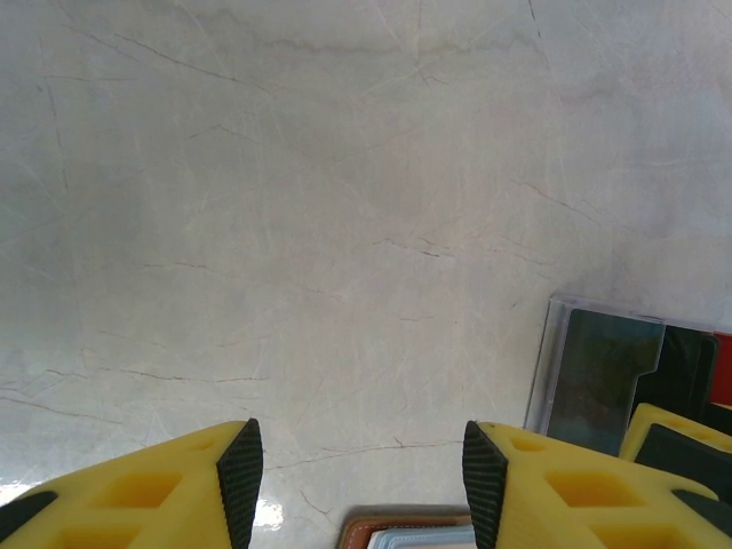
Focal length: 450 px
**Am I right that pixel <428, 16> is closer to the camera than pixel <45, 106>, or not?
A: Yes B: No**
B: No

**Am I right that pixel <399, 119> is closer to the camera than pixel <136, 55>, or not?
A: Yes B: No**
B: No

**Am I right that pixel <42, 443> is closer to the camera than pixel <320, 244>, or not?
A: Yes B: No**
A: Yes

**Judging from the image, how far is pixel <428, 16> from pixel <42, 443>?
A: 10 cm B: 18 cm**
B: 18 cm

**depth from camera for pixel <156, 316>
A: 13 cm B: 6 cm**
A: 13 cm

